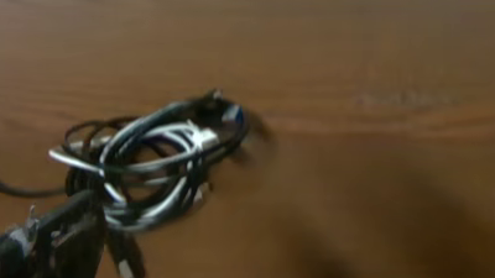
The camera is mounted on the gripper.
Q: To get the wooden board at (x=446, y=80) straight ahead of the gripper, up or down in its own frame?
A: down
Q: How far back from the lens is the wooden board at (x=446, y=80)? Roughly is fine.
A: approx. 369mm
